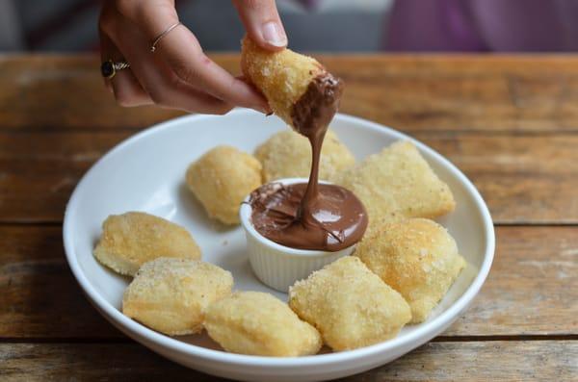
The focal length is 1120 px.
Of the breaded dough nugget at (349,305) and the point at (565,223), the more remote from the camera is the point at (565,223).
The white ramekin at (281,256) appears at a camera distance of 61.9 centimetres.
Judging by eye, the plate rim is 52.7 centimetres from the camera.
The distance from the camera to the point at (449,295) is 60.7 centimetres.
In this image, the depth of the point at (45,267) is roughly 64.9 centimetres.
The range from the camera to the point at (546,157) is 76.5 centimetres.
